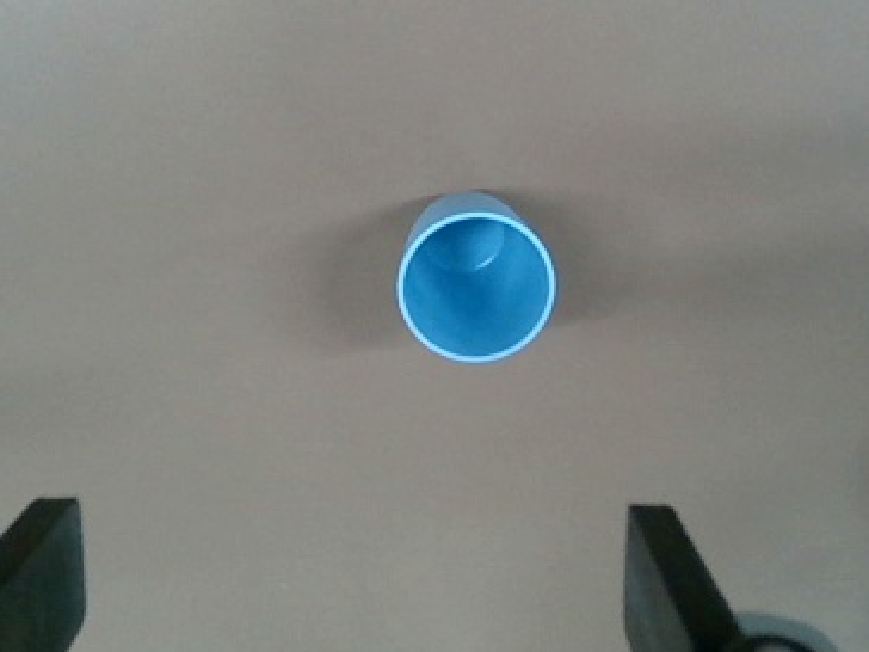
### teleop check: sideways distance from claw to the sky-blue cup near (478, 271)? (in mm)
right: 47 mm

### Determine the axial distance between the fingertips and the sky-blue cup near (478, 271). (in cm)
about 39.0 cm

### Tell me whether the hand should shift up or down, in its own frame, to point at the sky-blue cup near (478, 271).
down

